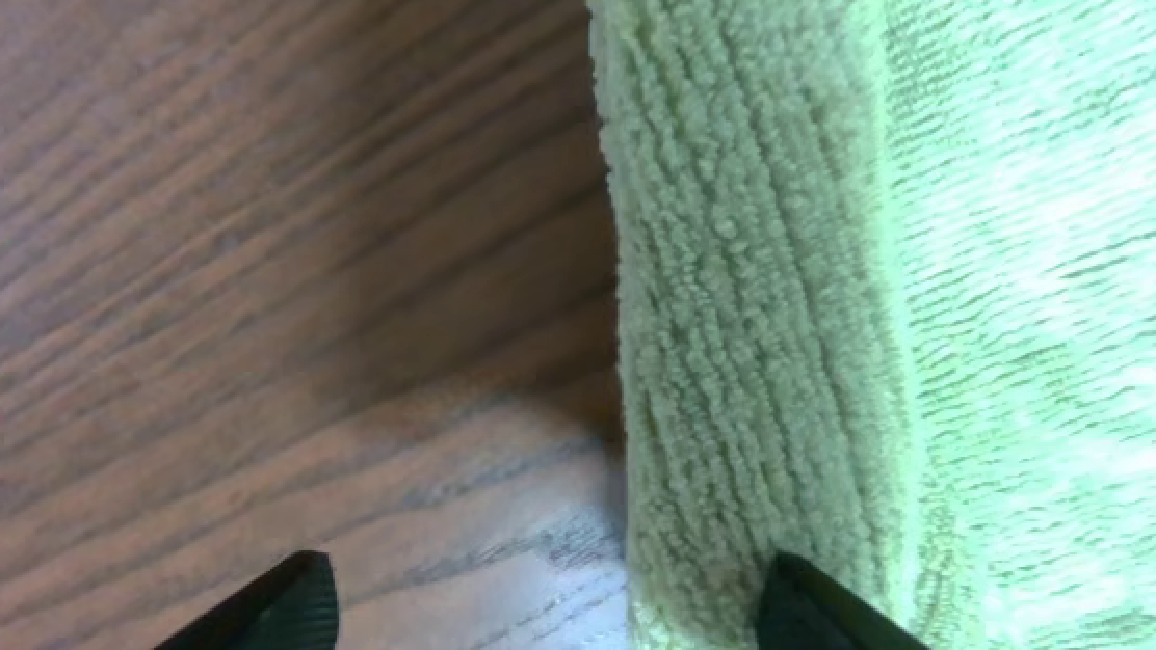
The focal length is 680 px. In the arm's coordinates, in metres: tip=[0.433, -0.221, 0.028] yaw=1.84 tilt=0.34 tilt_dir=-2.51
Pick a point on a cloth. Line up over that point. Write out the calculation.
Cloth: pixel (903, 140)
Going straight down, the gripper lands at: (558, 507)
Offset right in the image ≈ 0.054 m
Offset up in the image ≈ 0.065 m
Image right, in the arm's axes = (cos(yaw), sin(yaw)) = (cos(1.84), sin(1.84)) = (-0.266, 0.964)
Image up, in the arm's axes = (-sin(yaw), cos(yaw)) = (-0.964, -0.266)
Move = offset right × image right + offset up × image up = 0.054 × (-0.266, 0.964) + 0.065 × (-0.964, -0.266) = (-0.077, 0.035) m
Target = tip + move = (0.433, -0.221) + (-0.077, 0.035) = (0.356, -0.186) m
Distance to move = √((-0.077)² + 0.035²) = 0.085 m
Lined up before moving (within 0.02 m)? 0.085 ≥ 0.02, so no
